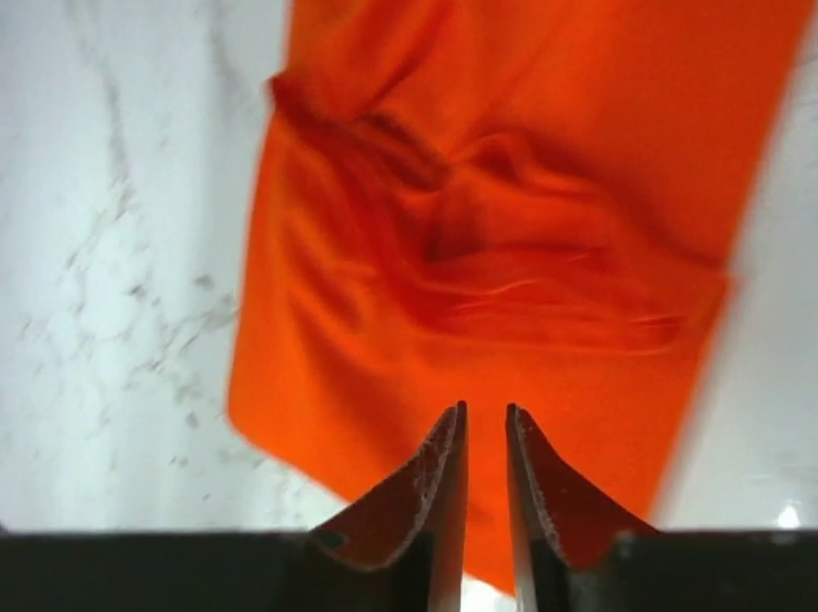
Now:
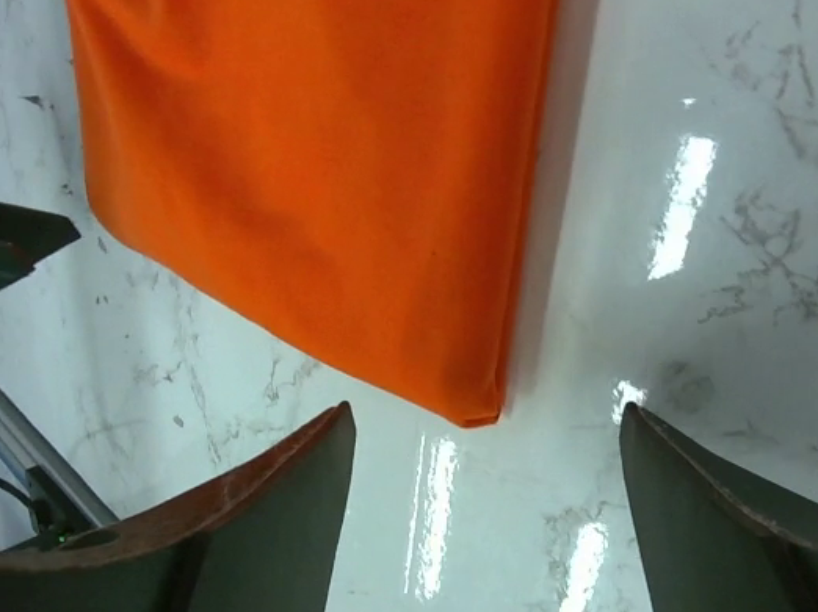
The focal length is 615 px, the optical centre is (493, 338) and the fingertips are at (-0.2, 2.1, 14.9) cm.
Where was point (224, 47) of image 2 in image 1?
[412, 363]
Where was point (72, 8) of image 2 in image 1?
[276, 308]
